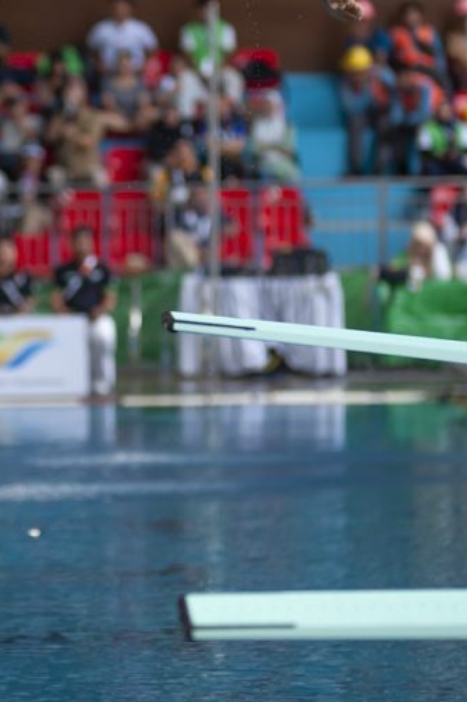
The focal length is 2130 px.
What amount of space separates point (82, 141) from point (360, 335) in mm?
13597

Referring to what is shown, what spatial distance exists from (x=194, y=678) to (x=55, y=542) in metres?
3.20

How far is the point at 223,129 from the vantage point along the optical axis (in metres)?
17.9

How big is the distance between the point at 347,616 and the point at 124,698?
1256mm

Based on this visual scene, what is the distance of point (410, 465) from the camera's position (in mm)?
14672

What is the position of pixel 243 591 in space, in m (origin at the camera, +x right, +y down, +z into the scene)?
(0.04, 1.12, 10.09)

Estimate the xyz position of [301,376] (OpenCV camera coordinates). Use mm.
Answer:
(643, 234, 20184)

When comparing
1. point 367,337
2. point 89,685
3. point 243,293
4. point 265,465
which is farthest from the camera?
point 243,293

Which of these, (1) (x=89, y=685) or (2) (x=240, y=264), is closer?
(1) (x=89, y=685)

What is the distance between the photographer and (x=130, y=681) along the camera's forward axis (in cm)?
849

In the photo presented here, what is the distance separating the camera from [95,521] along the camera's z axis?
1237cm

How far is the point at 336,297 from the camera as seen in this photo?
18.9 metres

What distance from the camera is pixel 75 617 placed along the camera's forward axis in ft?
31.8

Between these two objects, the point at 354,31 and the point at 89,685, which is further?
the point at 354,31

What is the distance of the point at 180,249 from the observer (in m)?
19.3

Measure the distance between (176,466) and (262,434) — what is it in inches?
78.4

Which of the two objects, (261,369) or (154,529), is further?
(261,369)

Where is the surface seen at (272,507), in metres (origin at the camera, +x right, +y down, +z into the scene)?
(0.23, 0.93, 12.84)

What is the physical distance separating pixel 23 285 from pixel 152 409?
1.69 metres

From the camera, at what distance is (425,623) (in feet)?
24.0

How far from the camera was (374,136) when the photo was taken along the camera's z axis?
762 inches

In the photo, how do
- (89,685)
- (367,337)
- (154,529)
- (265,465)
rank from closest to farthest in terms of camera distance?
(367,337)
(89,685)
(154,529)
(265,465)

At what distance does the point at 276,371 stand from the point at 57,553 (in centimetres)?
896
